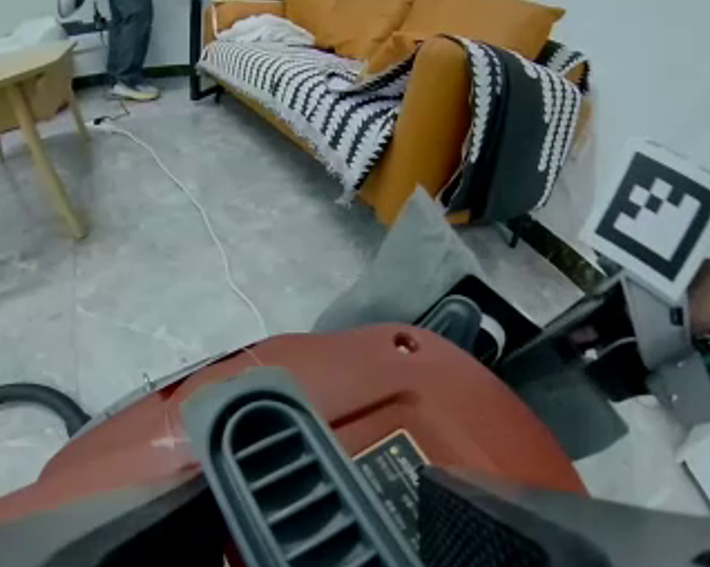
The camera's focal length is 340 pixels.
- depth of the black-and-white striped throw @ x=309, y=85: 85.9cm
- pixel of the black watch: not found
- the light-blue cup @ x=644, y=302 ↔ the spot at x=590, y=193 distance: not in view
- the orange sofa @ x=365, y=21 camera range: 115.1cm
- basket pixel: basket not found
